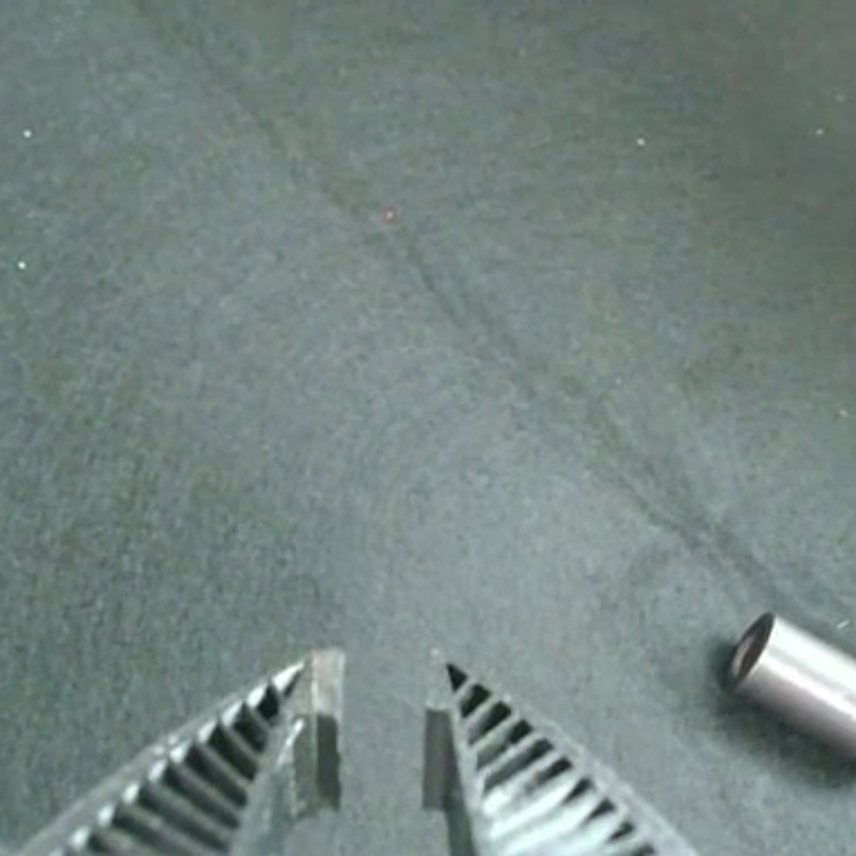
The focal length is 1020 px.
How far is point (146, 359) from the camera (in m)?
0.207
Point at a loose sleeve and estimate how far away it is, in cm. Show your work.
Location: (823, 689)
Edge pixels: (802, 734), (848, 657)
Size in pixels = √((848 − 802)² + (734 − 657)²) = 90 px
Physical size ≈ 1.7 cm
Distance from the camera = focal length × physical size ÷ size in pixels = 1020 × 1.7 ÷ 90 = 19.3 cm
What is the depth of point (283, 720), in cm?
11.3
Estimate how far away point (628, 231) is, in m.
0.256
